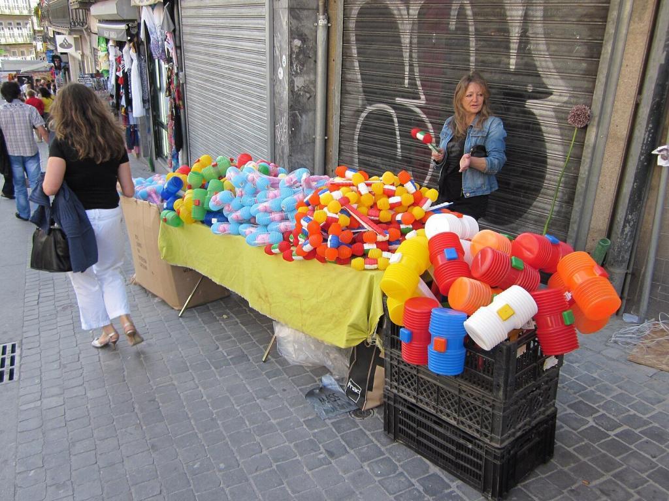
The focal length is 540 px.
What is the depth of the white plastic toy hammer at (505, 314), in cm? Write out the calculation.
Edge pixels: (472, 339), (531, 295)
True size across the view ≈ 30.6 cm
Apparent size = sqrt((531 - 472)^2 + (339 - 295)^2) = 74 px
Depth = focal length * true size / apparent size = 540 * 30.6 / 74 = 223.3 cm
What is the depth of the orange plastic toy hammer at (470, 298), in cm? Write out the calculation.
Edge pixels: (450, 286), (490, 302)
True size across the view ≈ 18.6 cm
Apparent size = sqrt((490 - 450)^2 + (302 - 286)^2) = 43 px
Depth = focal length * true size / apparent size = 540 * 18.6 / 43 = 233.6 cm
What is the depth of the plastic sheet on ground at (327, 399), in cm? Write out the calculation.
Edge pixels: (321, 377), (350, 412)
True size across the view ≈ 29.3 cm
Apparent size = sqrt((350 - 321)^2 + (412 - 377)^2) = 45 px
Depth = focal length * true size / apparent size = 540 * 29.3 / 45 = 351.6 cm
